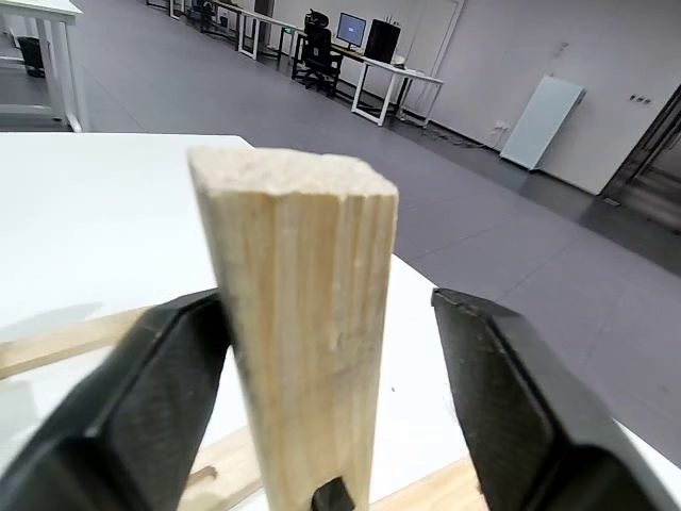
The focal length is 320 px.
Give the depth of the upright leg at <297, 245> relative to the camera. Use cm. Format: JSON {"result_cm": 6.8}
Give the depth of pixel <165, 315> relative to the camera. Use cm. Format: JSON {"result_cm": 7.0}
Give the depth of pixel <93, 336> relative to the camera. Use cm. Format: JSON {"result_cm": 25.7}
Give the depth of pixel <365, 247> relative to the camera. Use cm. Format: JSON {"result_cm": 7.6}
